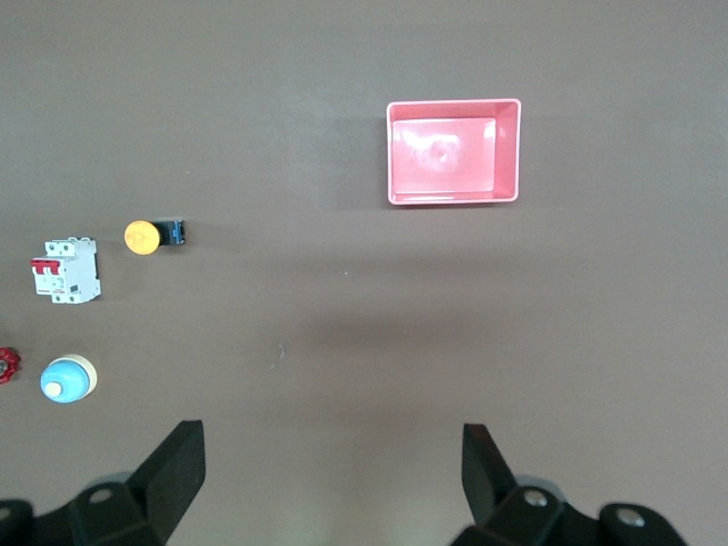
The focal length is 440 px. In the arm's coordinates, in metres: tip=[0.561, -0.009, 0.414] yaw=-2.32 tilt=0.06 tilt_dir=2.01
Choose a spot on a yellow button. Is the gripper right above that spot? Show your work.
Yellow button: at (142, 238)
Going straight down, the gripper lands at: (362, 264)
Error right in the picture: about -0.247 m
Error up in the picture: about 0.046 m
Picture right, in the arm's axes = (cos(yaw), sin(yaw)) = (cos(-2.32), sin(-2.32)) = (-0.681, -0.732)
Picture up, in the arm's axes = (-sin(yaw), cos(yaw)) = (0.732, -0.681)
Move = error right * picture right + error up * picture up = -0.247 * (-0.681, -0.732) + 0.046 * (0.732, -0.681) = (0.202, 0.149) m
Goal = tip + move = (0.561, -0.009) + (0.202, 0.149) = (0.763, 0.140) m
Length of the move = sqrt(0.202^2 + 0.149^2) = 0.251 m
Lined up (within 0.02 m)? 0.251 >= 0.02, so no
